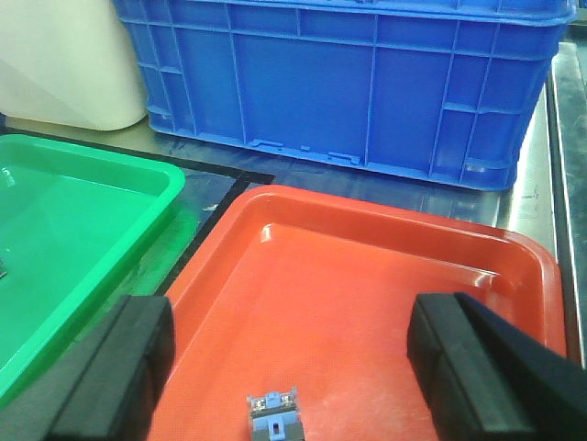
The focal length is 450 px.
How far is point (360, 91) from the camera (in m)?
0.427
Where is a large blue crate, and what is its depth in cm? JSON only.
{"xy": [420, 89], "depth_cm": 40.4}
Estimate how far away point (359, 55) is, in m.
0.404
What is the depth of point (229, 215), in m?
0.391
